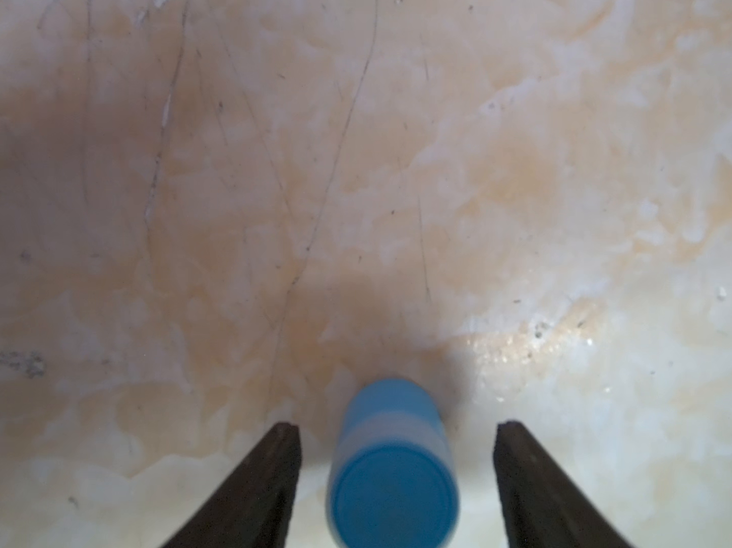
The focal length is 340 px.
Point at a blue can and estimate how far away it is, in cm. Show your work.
Location: (393, 498)
Edge pixels: (331, 468), (453, 468)
Apparent size = 453 − 331 = 122 px
Real size ≈ 2.9 cm
Distance from the camera = focal length × real size ÷ apparent size = 340 × 2.9 ÷ 122 = 8.1 cm
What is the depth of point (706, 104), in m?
0.111
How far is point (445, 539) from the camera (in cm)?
8.3
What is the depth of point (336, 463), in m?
0.086
